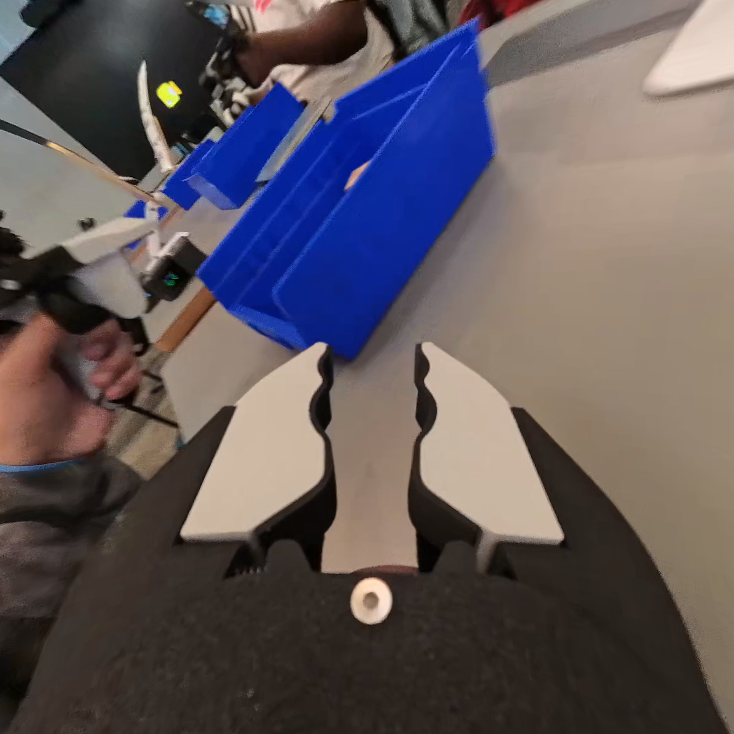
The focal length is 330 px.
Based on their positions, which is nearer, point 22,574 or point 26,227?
point 22,574

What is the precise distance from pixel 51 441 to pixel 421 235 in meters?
0.34

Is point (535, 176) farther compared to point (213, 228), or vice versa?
point (213, 228)

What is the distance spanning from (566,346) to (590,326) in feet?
0.06

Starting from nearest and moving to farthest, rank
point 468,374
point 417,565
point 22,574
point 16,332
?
1. point 468,374
2. point 417,565
3. point 16,332
4. point 22,574

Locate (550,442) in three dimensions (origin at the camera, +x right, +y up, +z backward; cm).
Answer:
(4.6, -1.9, -8.0)

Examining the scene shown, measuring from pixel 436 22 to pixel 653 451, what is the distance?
4.531 ft

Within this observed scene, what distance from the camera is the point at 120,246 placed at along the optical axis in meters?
0.23

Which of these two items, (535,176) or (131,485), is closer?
(535,176)

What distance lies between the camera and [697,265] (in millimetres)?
174

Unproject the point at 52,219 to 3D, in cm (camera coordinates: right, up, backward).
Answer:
(-333.8, 157.4, -368.3)

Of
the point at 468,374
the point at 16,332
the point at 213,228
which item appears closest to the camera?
the point at 468,374

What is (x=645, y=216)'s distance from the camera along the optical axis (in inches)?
8.15

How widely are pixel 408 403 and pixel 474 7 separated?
9.376 feet

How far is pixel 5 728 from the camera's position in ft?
0.73

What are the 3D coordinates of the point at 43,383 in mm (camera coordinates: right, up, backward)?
(-230, -12, -244)

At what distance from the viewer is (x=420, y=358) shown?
12.1 cm

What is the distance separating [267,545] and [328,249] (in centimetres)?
21.2

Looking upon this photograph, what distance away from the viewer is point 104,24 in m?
2.64

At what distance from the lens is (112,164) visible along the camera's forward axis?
2.96 meters

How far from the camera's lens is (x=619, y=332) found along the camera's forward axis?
0.591 feet

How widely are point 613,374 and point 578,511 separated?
14.1 cm

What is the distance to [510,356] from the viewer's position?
21.2cm
